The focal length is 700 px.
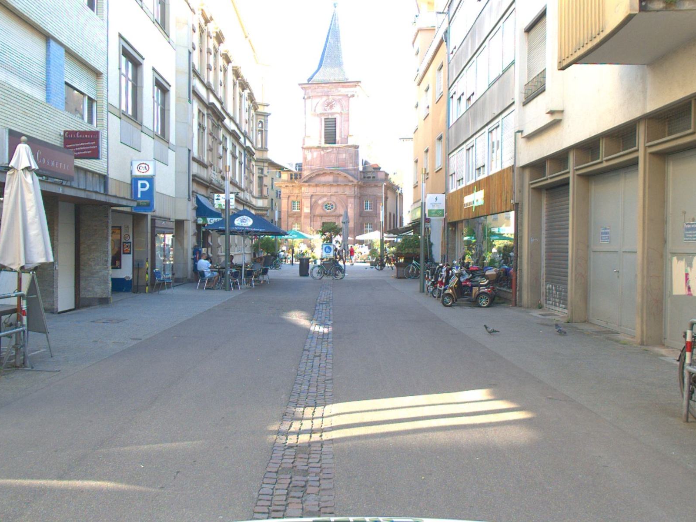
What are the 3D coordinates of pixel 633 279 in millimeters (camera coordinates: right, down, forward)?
(5406, 334, 13442)

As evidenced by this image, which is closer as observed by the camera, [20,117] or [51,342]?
[51,342]

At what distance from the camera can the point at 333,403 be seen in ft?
24.6

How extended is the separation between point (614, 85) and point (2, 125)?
37.0 feet

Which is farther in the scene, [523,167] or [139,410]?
[523,167]

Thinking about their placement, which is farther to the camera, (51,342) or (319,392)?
(51,342)

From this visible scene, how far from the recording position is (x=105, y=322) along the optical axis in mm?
14258

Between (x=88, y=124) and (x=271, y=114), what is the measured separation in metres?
40.7

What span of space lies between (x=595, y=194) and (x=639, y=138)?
10.4 ft

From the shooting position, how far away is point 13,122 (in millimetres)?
13169

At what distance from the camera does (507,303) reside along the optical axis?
2040 cm

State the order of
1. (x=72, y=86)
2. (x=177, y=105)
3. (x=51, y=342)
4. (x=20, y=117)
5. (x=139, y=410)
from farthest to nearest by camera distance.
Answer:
(x=177, y=105)
(x=72, y=86)
(x=20, y=117)
(x=51, y=342)
(x=139, y=410)

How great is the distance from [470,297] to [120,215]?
12.0 metres

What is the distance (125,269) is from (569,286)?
1477 cm

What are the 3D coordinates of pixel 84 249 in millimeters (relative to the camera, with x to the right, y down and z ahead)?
(-7111, -292, 18760)

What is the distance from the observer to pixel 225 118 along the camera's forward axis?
125ft

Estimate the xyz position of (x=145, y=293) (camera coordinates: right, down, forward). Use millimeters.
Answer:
(-6862, 1045, 23578)

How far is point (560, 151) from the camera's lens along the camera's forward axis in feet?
53.5

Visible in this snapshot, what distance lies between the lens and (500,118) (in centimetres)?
2165

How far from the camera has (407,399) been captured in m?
7.58

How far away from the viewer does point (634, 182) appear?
1346 cm

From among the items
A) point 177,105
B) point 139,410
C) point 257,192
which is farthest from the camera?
point 257,192

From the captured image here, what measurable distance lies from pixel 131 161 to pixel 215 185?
45.8 ft
